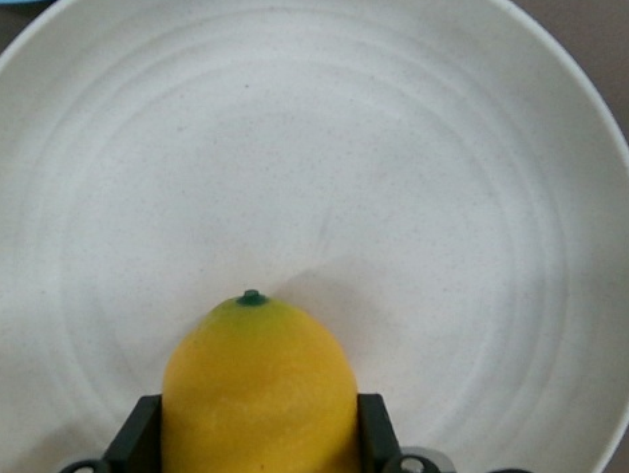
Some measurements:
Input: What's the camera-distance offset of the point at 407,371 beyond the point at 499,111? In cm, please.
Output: ~2.9 cm
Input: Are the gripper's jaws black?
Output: Yes, the gripper's jaws are black.
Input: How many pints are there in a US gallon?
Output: Eight pints
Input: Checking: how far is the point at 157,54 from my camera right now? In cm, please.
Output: ~15.3 cm
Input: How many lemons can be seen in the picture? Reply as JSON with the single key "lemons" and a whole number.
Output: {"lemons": 1}
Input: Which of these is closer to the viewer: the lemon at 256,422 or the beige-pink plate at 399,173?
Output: the lemon
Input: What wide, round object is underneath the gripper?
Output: A whitish plate
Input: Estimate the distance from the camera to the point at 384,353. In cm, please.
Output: ~18.3 cm
